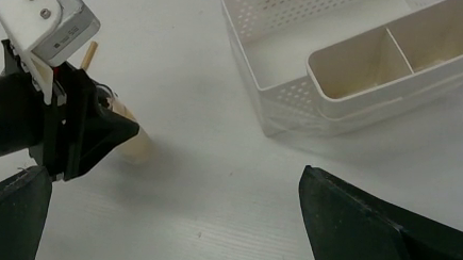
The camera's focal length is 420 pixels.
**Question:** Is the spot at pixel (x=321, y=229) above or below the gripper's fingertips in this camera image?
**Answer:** below

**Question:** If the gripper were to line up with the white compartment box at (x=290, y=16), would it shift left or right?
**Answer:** right

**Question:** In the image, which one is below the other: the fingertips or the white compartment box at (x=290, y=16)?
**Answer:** the fingertips

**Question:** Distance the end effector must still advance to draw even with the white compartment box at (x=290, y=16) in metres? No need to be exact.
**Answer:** 0.30 m

